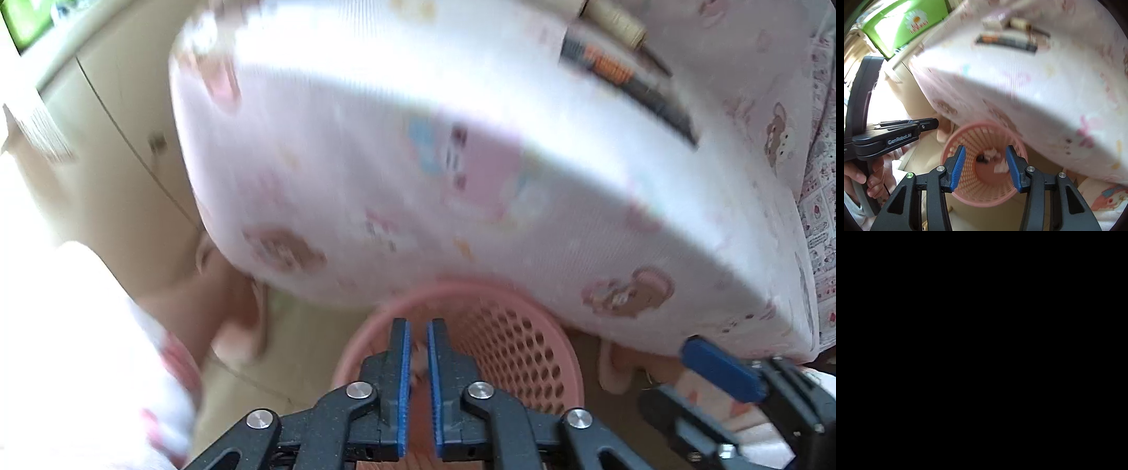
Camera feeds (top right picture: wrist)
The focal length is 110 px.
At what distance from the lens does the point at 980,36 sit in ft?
0.47

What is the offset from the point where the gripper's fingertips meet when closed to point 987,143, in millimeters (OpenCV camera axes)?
(6, 59, 311)

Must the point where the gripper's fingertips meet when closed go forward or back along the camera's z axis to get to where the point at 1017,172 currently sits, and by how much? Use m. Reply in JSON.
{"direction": "back", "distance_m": 0.056}

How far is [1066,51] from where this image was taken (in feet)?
0.34

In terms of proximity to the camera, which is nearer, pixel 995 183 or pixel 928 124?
pixel 928 124

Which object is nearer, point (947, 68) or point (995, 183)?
point (947, 68)

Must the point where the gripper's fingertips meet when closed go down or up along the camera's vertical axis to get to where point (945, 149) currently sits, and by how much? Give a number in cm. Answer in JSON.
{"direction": "down", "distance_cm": 5.2}

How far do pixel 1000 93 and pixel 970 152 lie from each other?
1.241ft

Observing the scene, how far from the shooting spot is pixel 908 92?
395mm

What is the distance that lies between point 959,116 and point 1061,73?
0.35 meters

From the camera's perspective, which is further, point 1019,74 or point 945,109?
point 945,109

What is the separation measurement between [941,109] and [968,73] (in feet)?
0.95

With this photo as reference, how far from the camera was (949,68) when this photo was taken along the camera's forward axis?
12.6cm

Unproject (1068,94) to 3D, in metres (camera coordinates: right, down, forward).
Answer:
(0.074, -0.023, 0.075)

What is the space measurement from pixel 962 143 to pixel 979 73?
0.29 m

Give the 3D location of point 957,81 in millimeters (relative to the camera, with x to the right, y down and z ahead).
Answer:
(-34, -45, 122)

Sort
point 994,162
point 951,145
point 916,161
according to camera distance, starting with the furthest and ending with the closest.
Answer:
point 916,161, point 994,162, point 951,145

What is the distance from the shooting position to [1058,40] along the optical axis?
0.12 metres

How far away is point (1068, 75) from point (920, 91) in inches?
21.76

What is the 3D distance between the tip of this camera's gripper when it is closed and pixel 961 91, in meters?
0.09

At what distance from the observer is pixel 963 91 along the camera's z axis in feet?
0.47

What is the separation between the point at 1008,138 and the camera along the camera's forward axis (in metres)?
0.33

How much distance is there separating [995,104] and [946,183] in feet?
0.29

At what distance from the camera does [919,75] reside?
0.22 metres

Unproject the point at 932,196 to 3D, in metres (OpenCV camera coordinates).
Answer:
(-0.031, 0.045, 0.047)

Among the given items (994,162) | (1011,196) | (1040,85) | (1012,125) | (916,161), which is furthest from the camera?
(916,161)

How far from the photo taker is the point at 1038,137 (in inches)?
4.52
